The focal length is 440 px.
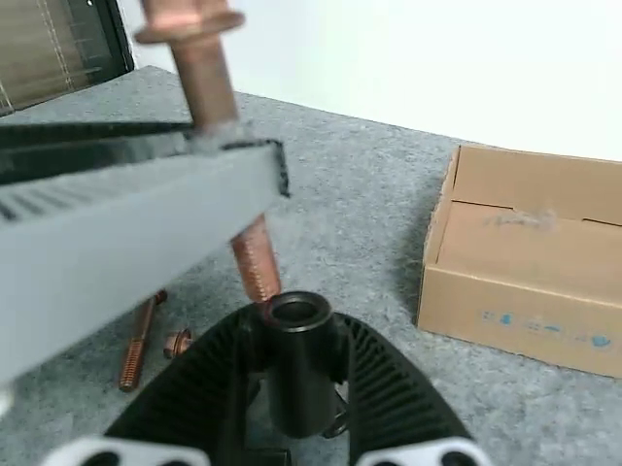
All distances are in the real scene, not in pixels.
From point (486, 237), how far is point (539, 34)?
208 mm

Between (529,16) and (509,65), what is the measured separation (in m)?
0.045

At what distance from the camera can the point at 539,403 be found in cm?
22.2

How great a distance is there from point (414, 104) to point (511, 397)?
0.354 metres

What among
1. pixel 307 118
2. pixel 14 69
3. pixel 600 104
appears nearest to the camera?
pixel 600 104

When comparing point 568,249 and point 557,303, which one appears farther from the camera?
point 568,249

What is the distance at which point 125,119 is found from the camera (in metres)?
0.566

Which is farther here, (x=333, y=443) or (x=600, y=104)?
(x=600, y=104)

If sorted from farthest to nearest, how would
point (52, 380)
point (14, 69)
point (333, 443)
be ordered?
point (14, 69), point (52, 380), point (333, 443)

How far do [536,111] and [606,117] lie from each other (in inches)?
2.36

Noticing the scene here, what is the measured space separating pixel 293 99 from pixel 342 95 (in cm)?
7.7

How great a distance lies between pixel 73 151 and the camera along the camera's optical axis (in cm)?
8.9

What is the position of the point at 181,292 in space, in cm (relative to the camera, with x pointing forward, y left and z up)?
(29.9, 9.8, -4.1)

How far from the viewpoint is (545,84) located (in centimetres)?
41.6

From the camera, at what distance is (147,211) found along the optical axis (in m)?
0.067

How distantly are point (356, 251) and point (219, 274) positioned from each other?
10.1cm

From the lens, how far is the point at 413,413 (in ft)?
0.283

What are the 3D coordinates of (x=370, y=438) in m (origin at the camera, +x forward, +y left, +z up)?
(0.080, -0.008, -0.038)

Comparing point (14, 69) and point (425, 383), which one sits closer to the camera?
point (425, 383)

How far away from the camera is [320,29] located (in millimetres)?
512

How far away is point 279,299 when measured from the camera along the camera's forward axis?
0.402 feet

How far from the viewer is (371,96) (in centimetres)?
51.8

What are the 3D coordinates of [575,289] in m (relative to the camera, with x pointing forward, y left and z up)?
(0.283, -0.162, -0.036)
